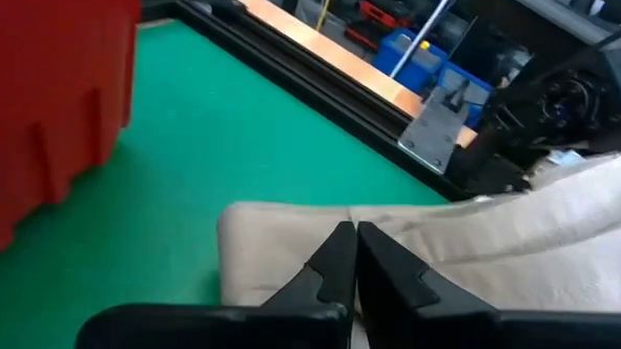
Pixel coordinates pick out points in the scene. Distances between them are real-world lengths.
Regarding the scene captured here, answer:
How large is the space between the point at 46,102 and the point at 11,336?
99 mm

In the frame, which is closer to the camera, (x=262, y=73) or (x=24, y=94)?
(x=24, y=94)

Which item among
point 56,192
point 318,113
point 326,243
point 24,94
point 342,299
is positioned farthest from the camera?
point 318,113

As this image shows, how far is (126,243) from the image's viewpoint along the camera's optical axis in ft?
0.61

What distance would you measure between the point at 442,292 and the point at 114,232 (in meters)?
0.18

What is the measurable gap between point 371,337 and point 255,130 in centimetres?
22.7

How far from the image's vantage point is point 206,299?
18.0 cm

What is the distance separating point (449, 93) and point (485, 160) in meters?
0.15

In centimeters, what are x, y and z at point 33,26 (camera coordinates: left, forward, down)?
(8.3, 10.1, -4.4)

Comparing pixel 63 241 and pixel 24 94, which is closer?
pixel 24 94

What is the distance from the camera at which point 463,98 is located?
40.9cm

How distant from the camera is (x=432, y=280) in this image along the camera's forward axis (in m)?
0.07

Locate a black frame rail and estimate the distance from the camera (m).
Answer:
(321, 75), 0.378 m

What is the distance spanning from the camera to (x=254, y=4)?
1.406 ft

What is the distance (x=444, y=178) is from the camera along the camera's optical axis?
1.030 feet

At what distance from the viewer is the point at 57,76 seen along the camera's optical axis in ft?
0.40

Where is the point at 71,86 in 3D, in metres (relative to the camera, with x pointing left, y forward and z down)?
(0.094, 0.134, -0.035)

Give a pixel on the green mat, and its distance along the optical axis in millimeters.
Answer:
(246, 122), 289 millimeters

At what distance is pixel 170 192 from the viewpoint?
216 millimetres
